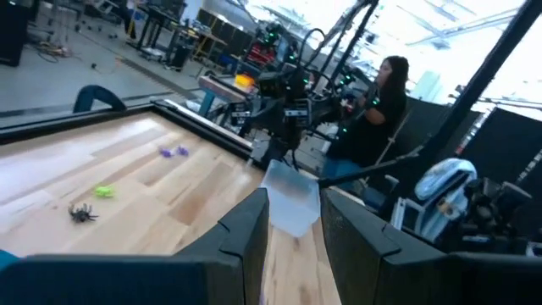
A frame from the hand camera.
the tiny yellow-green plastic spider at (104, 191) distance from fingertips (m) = 0.38
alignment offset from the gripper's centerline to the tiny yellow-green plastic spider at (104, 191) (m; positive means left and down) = (0.25, 0.13)
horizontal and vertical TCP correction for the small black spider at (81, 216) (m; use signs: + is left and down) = (0.24, 0.13)
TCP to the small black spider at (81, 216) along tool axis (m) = 0.19
